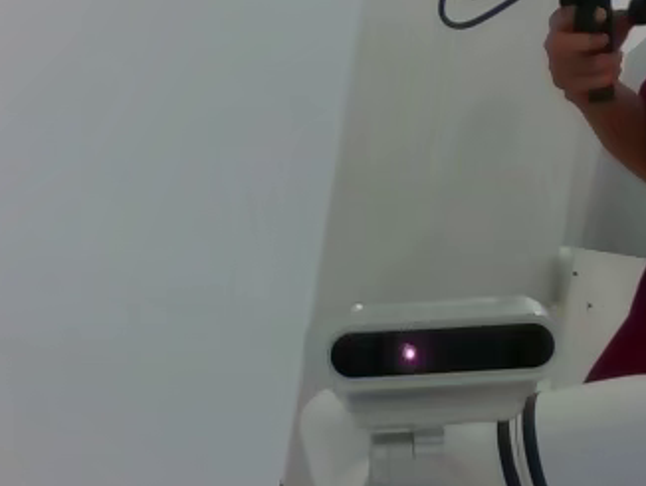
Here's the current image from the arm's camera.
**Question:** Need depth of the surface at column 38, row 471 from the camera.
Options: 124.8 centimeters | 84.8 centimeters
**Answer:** 84.8 centimeters

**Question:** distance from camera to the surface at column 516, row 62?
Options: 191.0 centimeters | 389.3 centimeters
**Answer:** 191.0 centimeters

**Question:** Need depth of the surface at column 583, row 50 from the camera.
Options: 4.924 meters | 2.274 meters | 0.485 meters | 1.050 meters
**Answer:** 1.050 meters

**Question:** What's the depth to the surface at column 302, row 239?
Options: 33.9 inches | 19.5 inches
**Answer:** 33.9 inches

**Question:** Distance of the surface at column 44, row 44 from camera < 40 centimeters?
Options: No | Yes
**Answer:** No

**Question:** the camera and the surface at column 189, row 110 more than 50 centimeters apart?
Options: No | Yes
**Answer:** Yes

